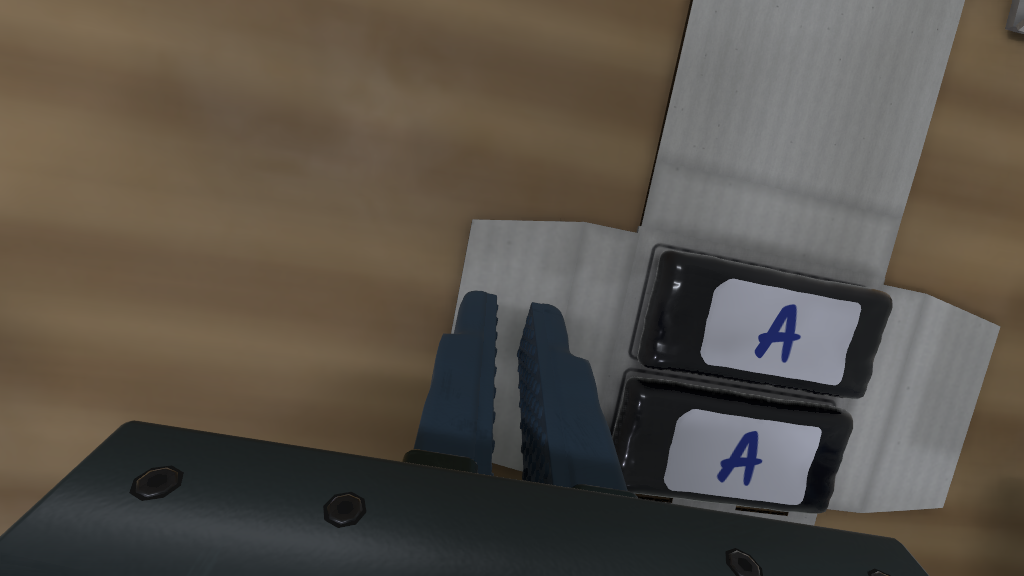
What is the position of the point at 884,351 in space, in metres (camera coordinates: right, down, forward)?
(0.173, 0.029, 0.217)

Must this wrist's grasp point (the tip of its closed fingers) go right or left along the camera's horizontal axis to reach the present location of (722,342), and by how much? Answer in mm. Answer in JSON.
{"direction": "right", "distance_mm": 85}

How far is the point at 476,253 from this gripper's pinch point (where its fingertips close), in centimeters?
4.3

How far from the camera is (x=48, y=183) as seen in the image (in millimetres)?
164

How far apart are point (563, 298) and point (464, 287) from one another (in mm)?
41

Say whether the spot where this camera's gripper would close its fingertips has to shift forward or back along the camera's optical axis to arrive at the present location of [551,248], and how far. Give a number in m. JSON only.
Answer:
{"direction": "forward", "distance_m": 0.037}

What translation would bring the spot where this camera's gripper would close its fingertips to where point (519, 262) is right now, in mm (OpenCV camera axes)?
(4, -22, 36)

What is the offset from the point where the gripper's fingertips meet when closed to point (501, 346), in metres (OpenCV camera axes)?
(-0.003, 0.012, 0.039)

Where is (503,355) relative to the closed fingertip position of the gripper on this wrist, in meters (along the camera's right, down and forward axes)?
(-0.002, 0.016, 0.040)

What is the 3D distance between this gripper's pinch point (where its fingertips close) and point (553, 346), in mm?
30

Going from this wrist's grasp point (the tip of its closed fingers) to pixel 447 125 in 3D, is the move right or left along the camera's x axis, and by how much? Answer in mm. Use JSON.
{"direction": "left", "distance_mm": 24}

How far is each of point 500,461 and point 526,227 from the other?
9.9cm

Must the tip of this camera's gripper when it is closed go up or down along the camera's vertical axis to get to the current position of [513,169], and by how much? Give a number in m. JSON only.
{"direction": "up", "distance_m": 0.059}

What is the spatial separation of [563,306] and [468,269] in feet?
0.138

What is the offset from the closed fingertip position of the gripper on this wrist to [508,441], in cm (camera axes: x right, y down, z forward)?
(0.0, 5.3, 4.5)

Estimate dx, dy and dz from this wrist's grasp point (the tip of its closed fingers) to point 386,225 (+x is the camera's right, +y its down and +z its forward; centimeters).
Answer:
(-4.8, -3.6, 3.0)

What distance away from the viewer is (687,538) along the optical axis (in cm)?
6.2

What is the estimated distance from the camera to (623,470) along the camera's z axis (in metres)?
0.191

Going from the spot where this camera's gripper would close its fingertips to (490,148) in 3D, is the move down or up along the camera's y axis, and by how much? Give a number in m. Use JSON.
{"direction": "up", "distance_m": 0.067}

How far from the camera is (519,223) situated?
186mm
